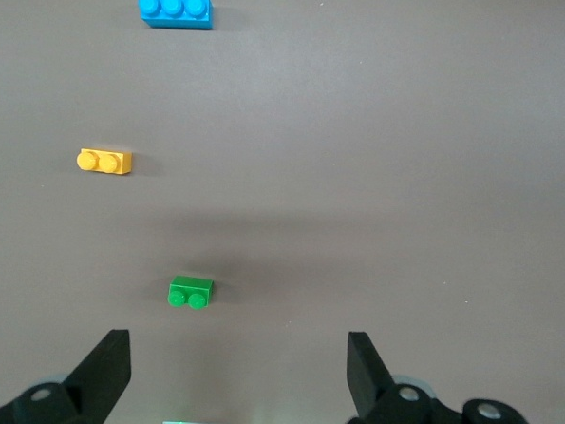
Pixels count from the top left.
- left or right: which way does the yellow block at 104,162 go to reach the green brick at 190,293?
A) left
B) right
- B)
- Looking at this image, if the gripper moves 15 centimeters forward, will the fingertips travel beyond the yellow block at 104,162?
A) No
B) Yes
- A)
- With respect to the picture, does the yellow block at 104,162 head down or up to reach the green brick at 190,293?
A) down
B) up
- A)
